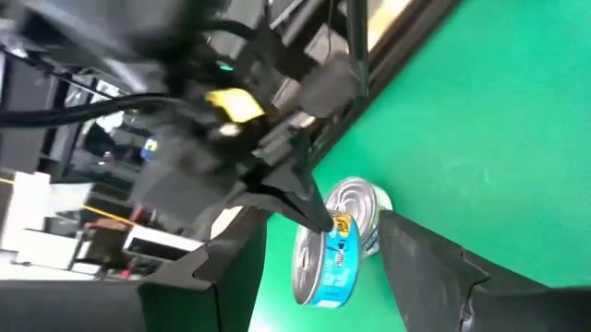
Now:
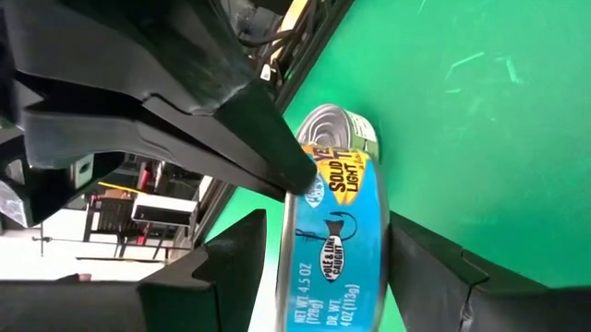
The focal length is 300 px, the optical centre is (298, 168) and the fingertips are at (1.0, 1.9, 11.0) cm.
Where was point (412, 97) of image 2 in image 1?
[420, 180]
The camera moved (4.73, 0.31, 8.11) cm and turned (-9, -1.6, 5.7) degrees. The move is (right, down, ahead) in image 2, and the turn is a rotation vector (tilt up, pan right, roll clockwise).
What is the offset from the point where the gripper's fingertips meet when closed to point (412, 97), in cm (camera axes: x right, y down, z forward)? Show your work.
Match in image 1: (420, 180)
Lens distortion: small
Corrected for the turn = (420, 180) rotated by (9, 1.6, -5.7) degrees = (429, 120)
Disparity in y = 120 − 97 = 23 px
Pixels from centre = 120 − 168 = -48 px
Depth = (focal length × move down − pixels from centre × move ahead) / disparity = (300 × 0.31 − (-48) × 8.11) / 23 = (93 − (-389.28)) / 23 = 482.28 / 23 = 21.0 cm
Right of the camera = (x − centre x) × depth / focal length = (412 − 298) × 21.0 / 300 = 8.0 cm
Down from the camera = (y − centre y) × depth / focal length = (97 − 168) × 21.0 / 300 = -5.0 cm
Offset = (right, down, depth) − fingertips = (8.0, -5.0, 21.0) − (1.0, 1.9, 11.0) = (7.0, -6.9, 10.0) cm
Between the fingers? no
